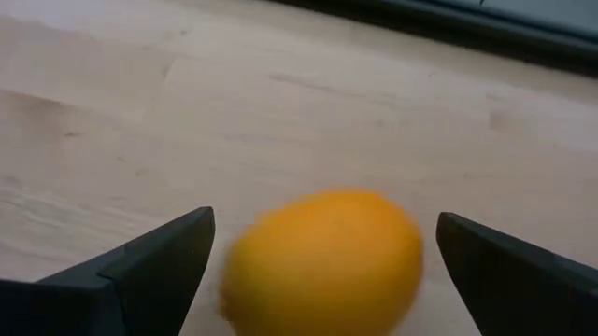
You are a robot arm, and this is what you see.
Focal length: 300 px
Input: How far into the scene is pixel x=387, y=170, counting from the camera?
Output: About 16.5 centimetres from the camera.
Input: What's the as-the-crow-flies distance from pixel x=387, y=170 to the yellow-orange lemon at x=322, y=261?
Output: About 7.7 centimetres, straight-line.
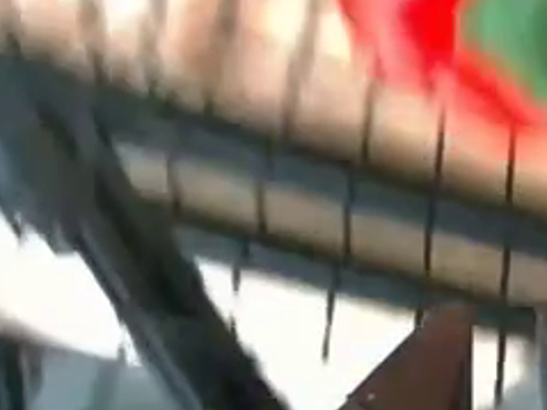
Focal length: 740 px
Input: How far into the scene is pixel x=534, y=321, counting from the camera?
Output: About 29.9 centimetres from the camera.
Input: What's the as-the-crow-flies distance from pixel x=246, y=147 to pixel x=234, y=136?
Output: About 0.6 centimetres, straight-line.
